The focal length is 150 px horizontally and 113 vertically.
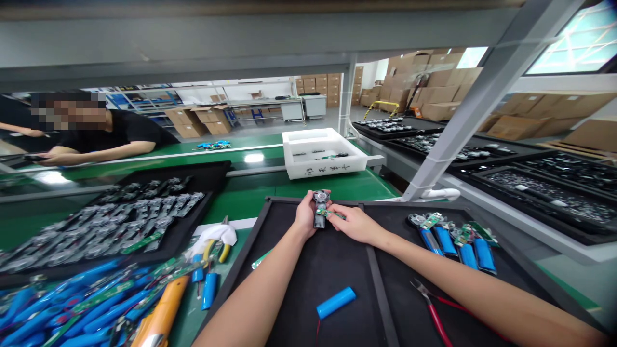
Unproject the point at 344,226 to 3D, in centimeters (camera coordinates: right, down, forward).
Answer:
(6.4, 13.9, 30.5)

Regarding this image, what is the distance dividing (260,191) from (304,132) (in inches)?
23.82

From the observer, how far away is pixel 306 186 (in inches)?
24.17

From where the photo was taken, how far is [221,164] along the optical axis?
2.332ft

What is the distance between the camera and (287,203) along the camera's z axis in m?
0.45

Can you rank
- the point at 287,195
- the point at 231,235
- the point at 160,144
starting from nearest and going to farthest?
the point at 231,235, the point at 287,195, the point at 160,144

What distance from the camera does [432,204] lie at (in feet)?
1.35

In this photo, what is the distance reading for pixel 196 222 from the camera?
442 mm

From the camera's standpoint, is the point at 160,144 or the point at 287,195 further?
the point at 160,144

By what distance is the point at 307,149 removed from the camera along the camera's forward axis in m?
0.79

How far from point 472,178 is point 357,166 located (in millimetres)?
393

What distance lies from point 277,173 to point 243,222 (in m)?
0.33

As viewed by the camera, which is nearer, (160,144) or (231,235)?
(231,235)

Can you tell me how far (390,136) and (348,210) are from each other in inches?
32.56

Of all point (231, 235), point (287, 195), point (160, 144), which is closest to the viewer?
point (231, 235)

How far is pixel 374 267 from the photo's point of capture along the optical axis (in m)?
0.28

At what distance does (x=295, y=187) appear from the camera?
60.5cm

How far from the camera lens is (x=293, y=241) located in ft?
1.00

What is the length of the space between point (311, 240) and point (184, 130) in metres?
4.63

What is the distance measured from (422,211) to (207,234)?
22.71 inches

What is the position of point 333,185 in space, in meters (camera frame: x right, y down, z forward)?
(0.086, 0.055, 0.610)

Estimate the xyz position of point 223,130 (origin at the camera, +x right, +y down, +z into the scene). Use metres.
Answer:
(-2.121, -1.394, 3.581)
